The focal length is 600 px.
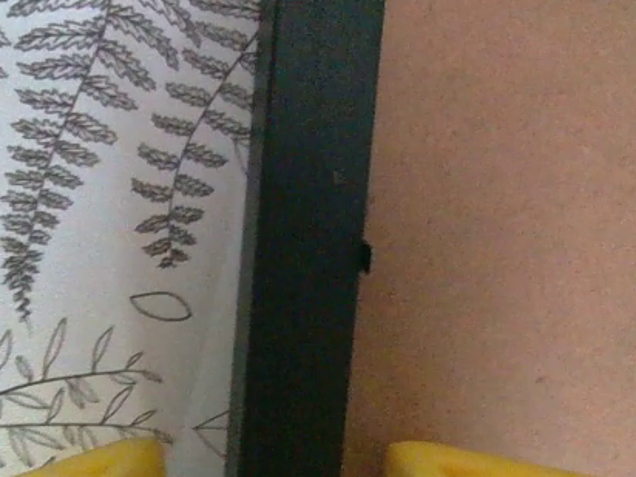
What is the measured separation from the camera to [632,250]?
0.113 meters

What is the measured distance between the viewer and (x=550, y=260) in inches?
4.27

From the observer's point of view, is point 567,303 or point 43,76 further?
point 567,303

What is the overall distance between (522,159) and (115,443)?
0.264 feet

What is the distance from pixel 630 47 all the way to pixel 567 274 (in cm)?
4.2

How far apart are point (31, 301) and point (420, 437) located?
0.068 meters

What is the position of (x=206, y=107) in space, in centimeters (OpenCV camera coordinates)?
(-1.7, -2.0, 9.1)

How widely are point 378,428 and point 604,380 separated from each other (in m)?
0.045

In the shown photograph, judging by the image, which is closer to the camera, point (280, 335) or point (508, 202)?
point (280, 335)

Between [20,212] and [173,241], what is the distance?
0.074 ft

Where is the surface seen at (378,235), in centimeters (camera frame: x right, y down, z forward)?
(1.0, 0.0, 10.0)

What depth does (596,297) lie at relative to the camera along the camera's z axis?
11.2 cm

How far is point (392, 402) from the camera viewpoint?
10.4cm

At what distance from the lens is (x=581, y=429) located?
11.3cm

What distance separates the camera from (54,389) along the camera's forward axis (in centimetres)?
8.9

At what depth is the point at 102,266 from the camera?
90 millimetres

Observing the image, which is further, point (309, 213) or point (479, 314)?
point (479, 314)

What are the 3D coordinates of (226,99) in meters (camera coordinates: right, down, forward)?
(-0.014, -0.021, 0.092)

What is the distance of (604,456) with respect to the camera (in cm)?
11.5

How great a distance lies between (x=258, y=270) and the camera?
0.080m
